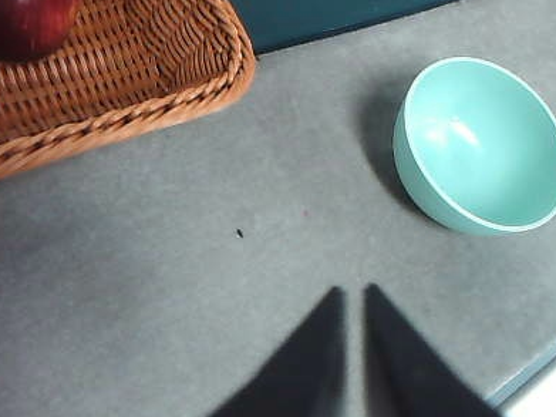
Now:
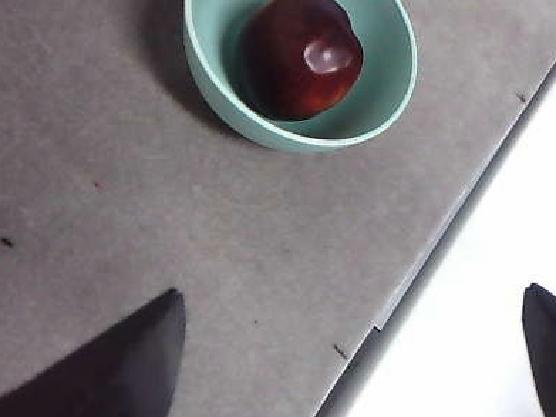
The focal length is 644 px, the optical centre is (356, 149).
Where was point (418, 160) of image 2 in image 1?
[551, 276]
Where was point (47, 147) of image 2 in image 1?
[281, 177]
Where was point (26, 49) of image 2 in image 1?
[284, 108]
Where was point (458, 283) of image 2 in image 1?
out of view
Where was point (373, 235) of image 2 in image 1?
[500, 323]
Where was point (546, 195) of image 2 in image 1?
out of view
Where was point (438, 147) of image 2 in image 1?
out of view
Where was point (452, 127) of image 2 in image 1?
out of view
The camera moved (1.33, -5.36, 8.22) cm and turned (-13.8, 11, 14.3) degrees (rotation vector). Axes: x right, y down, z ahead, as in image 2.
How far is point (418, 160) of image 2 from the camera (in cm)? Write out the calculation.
Match in image 1: (551, 276)
Lens distortion: small
Without the rotation = (551, 276) rotated by (13.8, -11, -14.3) degrees = (426, 84)
Shift in y = 84 - 160 = -76 px
Pixels from centre = 84 - 149 = -65 px
Depth = (focal length · move down - pixels from centre · move ahead) / shift = (644 · (-5.36) - (-65) · 8.22) / (-76) = (-3451.84 - (-534.3)) / (-76) = -2917.54 / (-76) = 38.4 cm
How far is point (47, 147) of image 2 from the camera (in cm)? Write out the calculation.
Match in image 1: (281, 177)
Lens distortion: small
Without the rotation = (281, 177) rotated by (13.8, -11, -14.3) degrees = (140, 54)
Shift in x = 140 - 47 = 93 px
Pixels from centre = 140 - 356 = -216 px
Depth = (focal length · move right - pixels from centre · move ahead) / shift = (644 · 1.33 - (-216) · 8.22) / 93 = (856.52 - (-1775.52)) / 93 = 2632.04 / 93 = 28.3 cm
